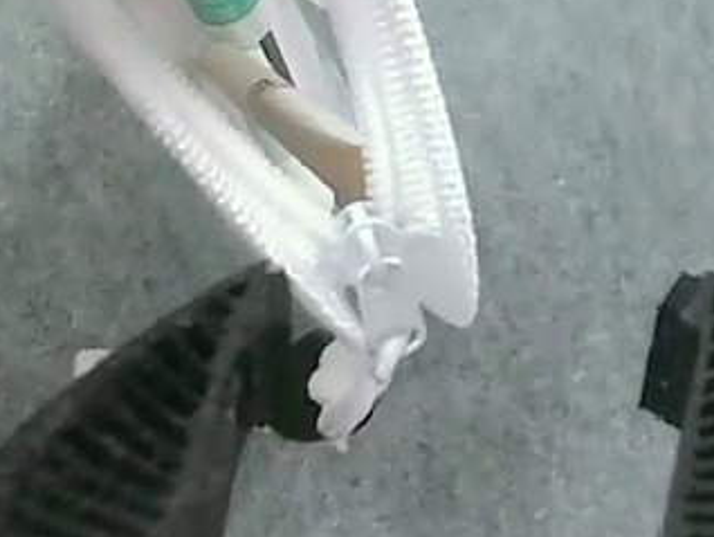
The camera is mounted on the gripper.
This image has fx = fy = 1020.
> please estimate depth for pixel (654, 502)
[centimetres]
It's about 36.0 centimetres away.
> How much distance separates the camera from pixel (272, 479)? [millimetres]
About 315 millimetres from the camera.
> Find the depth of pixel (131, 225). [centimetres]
Looks like 31.0 centimetres.
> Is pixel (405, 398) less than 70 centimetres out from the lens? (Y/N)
Y
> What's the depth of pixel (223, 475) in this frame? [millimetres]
111 millimetres.
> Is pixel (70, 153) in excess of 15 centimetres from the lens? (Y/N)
Y
